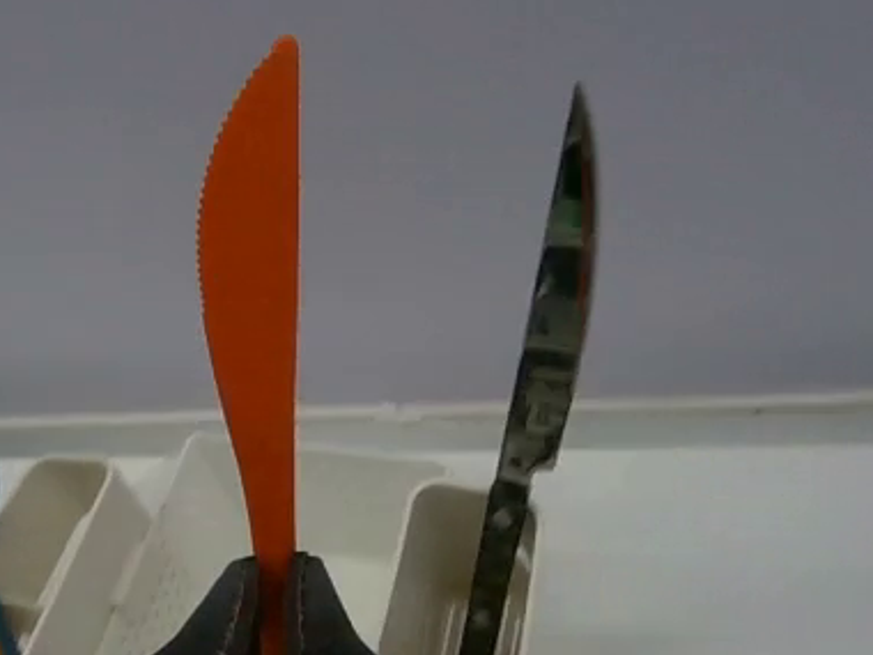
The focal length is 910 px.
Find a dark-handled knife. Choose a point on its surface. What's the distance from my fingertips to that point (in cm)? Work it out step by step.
Where the fingertips would meet: pixel (278, 581), depth ≈ 14.9 cm
Dark-handled knife: pixel (568, 251), depth ≈ 22.6 cm
Forward = object depth - fingertip depth = 22.6 - 14.9 = 7.7 cm
Right of the fingertips ≈ 7.0 cm
Down from the fingertips ≈ -7.2 cm
Total distance = √(forward² + right² + down²) = √(7.7² + 7.0² + (-7.2)²) = 12.7 cm
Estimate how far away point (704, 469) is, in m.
0.455
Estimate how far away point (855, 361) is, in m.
0.435
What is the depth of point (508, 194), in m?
0.386
